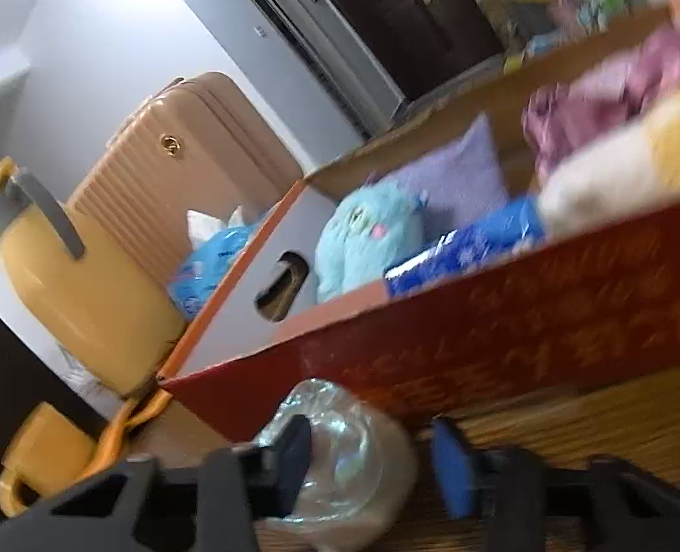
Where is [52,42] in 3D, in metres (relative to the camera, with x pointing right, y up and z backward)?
(-2.086, 1.718, -2.695)

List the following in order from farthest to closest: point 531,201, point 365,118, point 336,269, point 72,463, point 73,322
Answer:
point 365,118 → point 73,322 → point 72,463 → point 336,269 → point 531,201

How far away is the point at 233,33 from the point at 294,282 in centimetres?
290.5

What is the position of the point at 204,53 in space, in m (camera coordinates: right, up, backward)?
(-0.817, 1.337, -2.566)

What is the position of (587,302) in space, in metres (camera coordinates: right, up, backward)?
(0.072, -0.007, -0.127)

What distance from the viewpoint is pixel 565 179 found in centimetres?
18.7

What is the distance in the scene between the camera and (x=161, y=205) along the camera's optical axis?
57.6cm

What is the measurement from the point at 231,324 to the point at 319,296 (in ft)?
0.207

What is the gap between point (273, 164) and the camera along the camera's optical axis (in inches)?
23.89

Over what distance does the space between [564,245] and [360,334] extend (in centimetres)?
7.5

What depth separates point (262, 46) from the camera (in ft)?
9.642

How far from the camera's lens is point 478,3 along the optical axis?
380.9 centimetres

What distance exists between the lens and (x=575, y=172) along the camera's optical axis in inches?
7.21

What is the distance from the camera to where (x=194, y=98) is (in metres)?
0.528

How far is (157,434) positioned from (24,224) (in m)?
0.298

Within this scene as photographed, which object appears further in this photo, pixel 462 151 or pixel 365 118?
pixel 365 118

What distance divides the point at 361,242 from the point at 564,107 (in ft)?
0.451

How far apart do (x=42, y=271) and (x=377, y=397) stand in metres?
0.461

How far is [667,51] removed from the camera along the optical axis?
0.182 m

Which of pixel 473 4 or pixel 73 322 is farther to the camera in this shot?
pixel 473 4

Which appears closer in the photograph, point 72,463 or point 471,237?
point 471,237

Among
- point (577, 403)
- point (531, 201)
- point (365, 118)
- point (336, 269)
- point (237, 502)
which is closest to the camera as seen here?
point (237, 502)

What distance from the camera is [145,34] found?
2557mm
